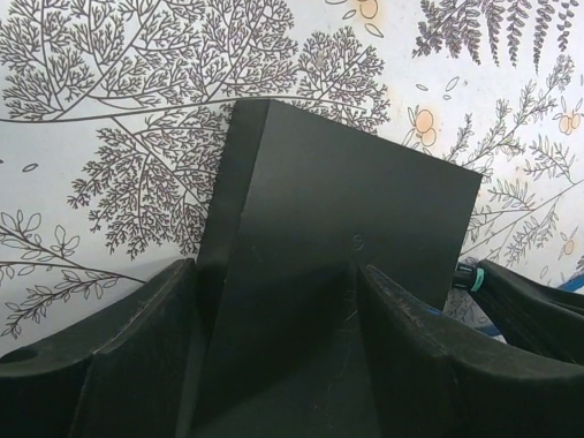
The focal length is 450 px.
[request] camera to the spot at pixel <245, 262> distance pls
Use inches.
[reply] About 5.4 inches.
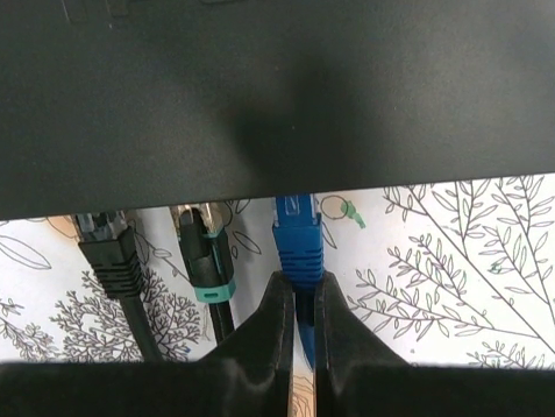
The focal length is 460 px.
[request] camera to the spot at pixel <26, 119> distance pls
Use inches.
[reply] About 4.5 inches.
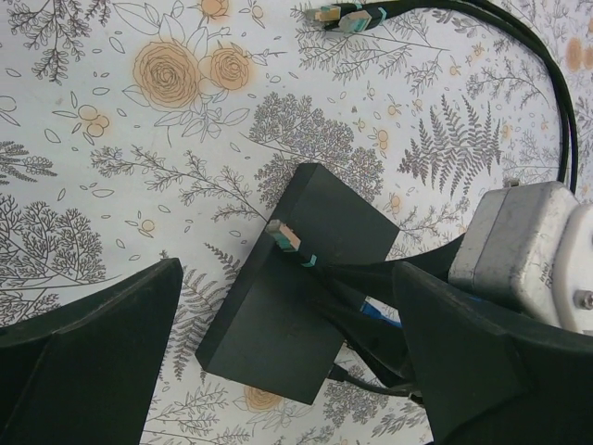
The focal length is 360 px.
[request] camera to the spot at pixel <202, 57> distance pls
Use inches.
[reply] About 9.0 inches.
